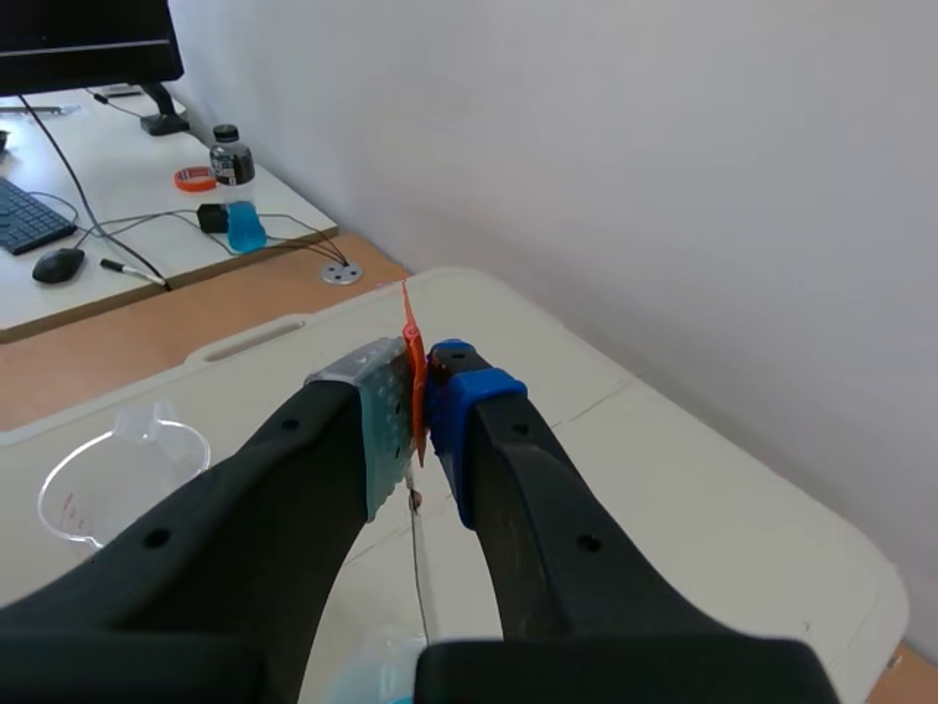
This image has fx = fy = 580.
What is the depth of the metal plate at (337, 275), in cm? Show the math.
Physical span ≈ 7.3 cm
Opposite edges: (321, 275), (362, 271)
Apparent span = √((362 - 321)² + (275 - 271)²) = 41 px
Depth = focal length × physical span / apparent span = 580 × 7.3 / 41 = 103.3 cm
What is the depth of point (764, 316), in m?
0.58
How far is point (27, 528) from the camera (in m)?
0.40
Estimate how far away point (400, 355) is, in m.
0.12
